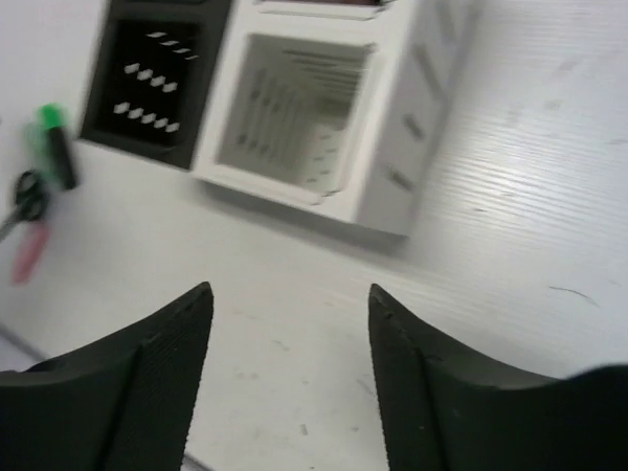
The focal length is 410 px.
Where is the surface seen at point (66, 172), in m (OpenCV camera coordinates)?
(-0.284, -0.073, 0.464)

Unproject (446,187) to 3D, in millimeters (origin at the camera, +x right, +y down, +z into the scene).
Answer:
(98, -35, 306)

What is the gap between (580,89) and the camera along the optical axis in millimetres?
274

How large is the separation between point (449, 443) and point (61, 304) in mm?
527

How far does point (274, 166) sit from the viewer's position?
29.2cm

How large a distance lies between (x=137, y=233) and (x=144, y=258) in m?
0.03

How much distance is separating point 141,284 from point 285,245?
17.5cm

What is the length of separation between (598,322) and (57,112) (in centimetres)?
57.0

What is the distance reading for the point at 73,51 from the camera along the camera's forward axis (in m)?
0.48

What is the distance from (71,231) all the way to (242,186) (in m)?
0.35

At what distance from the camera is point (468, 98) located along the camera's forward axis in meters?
0.30

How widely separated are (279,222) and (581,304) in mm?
233

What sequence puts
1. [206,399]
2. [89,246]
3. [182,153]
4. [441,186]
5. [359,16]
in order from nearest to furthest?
[359,16]
[182,153]
[441,186]
[206,399]
[89,246]

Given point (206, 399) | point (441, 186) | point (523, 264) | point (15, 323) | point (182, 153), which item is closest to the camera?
point (182, 153)

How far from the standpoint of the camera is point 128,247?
0.44m

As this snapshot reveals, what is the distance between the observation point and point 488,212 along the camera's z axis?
0.963 feet

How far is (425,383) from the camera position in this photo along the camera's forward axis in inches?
3.05

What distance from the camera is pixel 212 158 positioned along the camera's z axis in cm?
23.5

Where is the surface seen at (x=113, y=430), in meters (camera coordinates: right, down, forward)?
(-0.036, 0.035, 0.071)

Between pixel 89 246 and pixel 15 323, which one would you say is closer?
pixel 89 246

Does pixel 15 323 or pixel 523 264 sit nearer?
pixel 523 264

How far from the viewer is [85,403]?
0.06m

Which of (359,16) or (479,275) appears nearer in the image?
(359,16)
